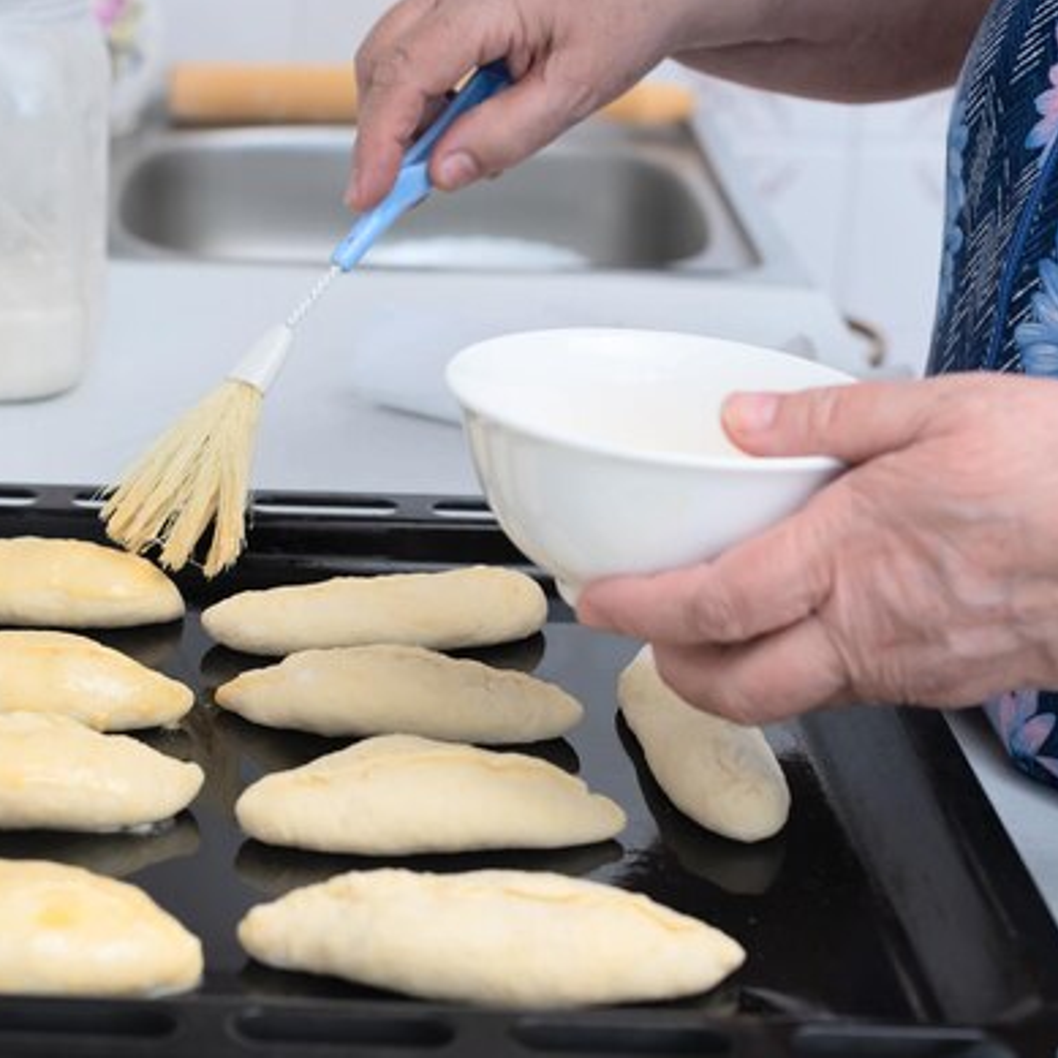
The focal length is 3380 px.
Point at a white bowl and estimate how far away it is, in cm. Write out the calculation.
Location: (626, 447)
Endpoints: (469, 433), (839, 466)
Span in pixels = √((839 - 469)² + (466 - 433)²) = 371 px
True span ≈ 11.2 cm
Distance from the camera = focal length × true span / span in pixels = 3380 × 11.2 / 371 = 102.0 cm
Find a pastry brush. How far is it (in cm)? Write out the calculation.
Location: (232, 412)
Endpoints: (140, 548), (493, 63)
Span in pixels = √((493 - 140)² + (548 - 63)²) = 600 px
True span ≈ 21.7 cm
Distance from the camera = focal length × true span / span in pixels = 3380 × 21.7 / 600 = 122.2 cm
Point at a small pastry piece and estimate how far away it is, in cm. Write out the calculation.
Location: (493, 936)
Endpoints: (243, 920), (743, 958)
Span in pixels = √((743 - 243)² + (958 - 920)²) = 501 px
True span ≈ 14.7 cm
Distance from the camera = focal length × true span / span in pixels = 3380 × 14.7 / 501 = 99.2 cm
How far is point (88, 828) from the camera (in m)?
1.061
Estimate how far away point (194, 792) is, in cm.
107.6
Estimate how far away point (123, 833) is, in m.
1.066
